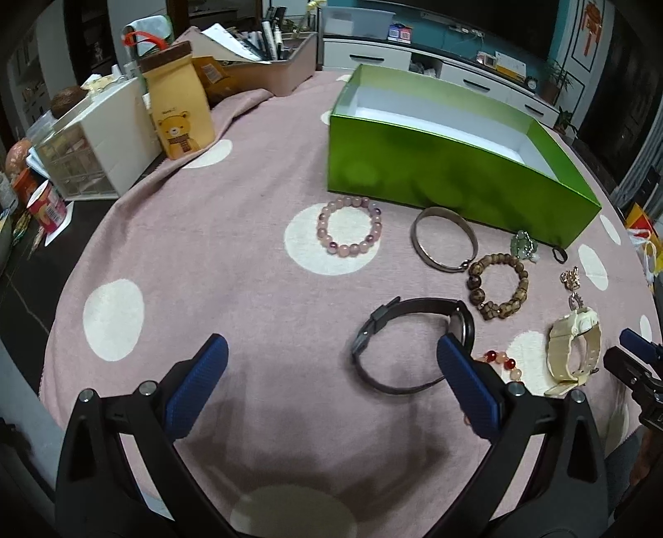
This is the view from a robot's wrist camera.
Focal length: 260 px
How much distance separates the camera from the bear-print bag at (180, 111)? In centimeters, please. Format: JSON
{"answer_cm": 20}

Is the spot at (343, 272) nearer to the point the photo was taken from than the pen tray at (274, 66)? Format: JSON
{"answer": true}

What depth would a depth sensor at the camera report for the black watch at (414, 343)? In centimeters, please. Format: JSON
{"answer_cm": 15}

